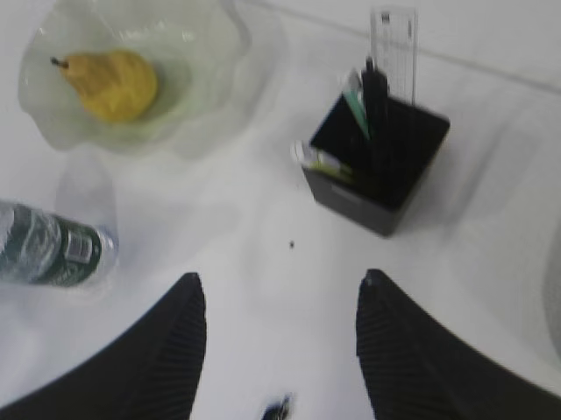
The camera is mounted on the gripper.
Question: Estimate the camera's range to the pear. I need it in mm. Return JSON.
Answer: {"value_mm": 396}

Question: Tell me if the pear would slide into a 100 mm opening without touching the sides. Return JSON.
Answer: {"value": true}

